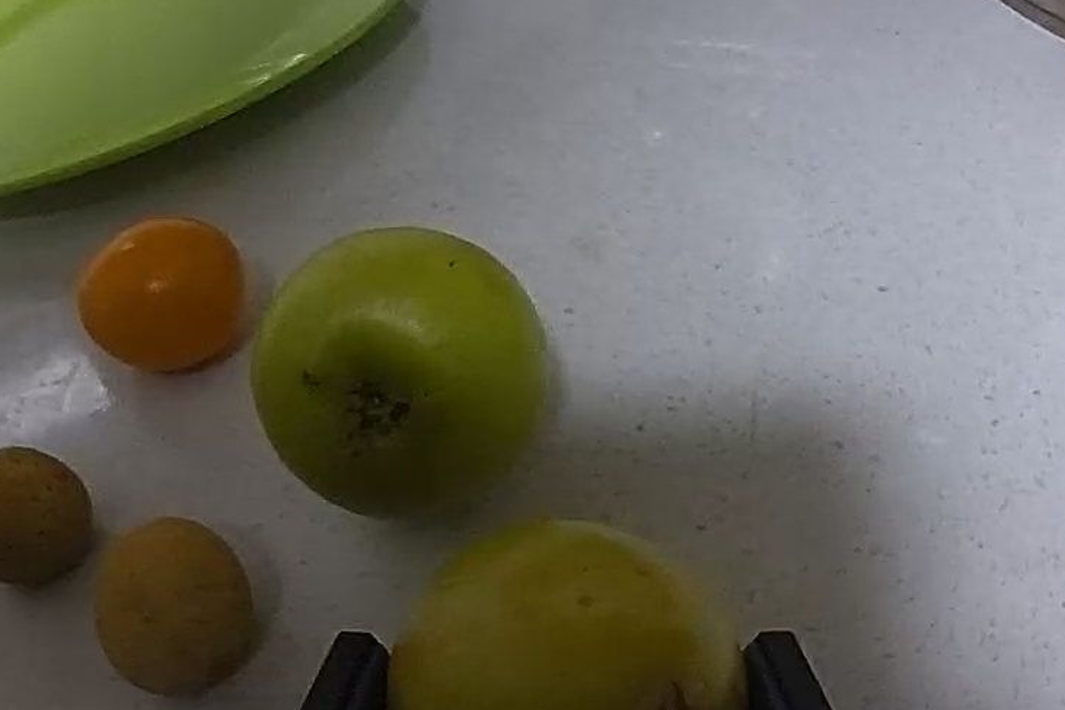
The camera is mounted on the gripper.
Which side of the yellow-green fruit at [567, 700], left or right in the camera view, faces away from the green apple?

right

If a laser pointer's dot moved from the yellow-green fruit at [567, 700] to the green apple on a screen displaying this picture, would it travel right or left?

left

